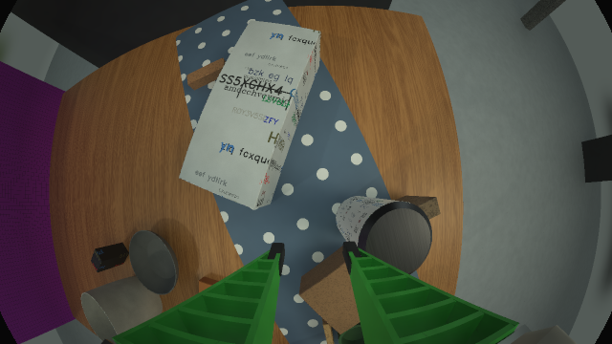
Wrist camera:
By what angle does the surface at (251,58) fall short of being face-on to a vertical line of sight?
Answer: around 0 degrees
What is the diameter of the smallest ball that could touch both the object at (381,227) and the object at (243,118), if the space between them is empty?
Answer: around 79 mm
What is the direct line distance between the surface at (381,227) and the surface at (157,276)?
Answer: around 332 mm
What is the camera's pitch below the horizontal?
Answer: around 85 degrees
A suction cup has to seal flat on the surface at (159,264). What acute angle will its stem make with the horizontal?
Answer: around 90 degrees
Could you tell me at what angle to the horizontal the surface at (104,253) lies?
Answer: around 89 degrees
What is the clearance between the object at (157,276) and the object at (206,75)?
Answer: around 214 mm
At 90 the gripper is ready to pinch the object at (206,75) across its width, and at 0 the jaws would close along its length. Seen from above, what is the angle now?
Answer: around 18 degrees
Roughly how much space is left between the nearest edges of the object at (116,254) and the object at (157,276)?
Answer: around 37 mm
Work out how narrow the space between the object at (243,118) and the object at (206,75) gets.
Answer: around 35 mm
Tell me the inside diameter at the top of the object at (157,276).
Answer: around 96 mm
